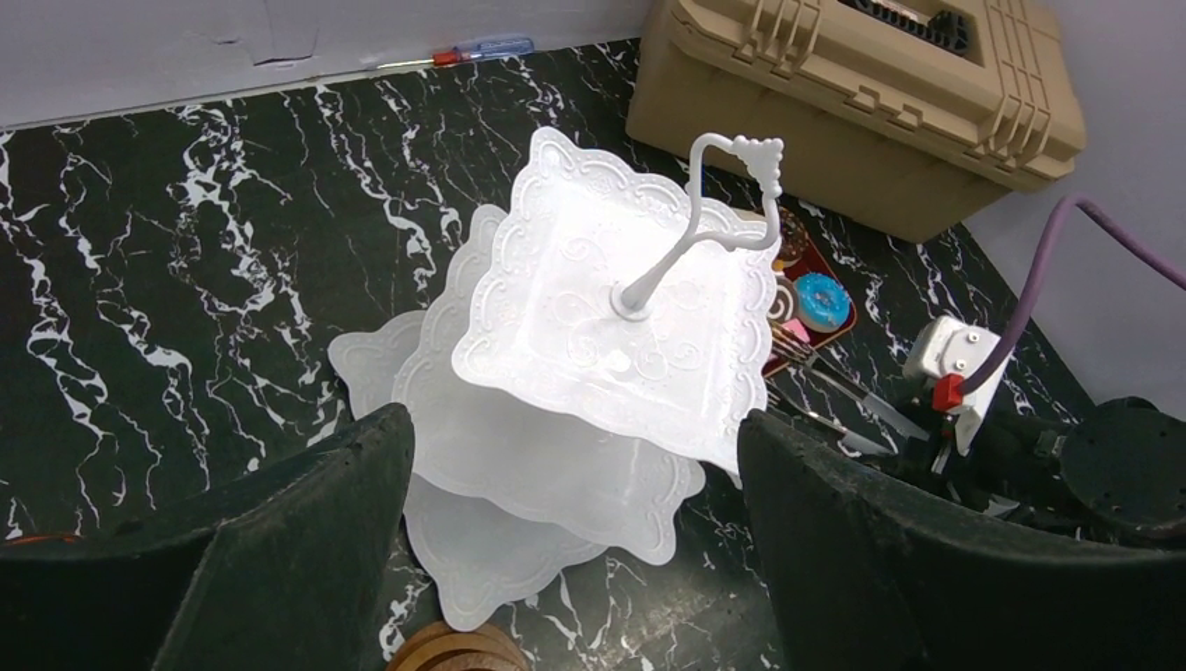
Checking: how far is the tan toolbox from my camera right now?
57 cm
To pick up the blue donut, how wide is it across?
7 cm
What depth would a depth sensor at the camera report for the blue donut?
64 cm
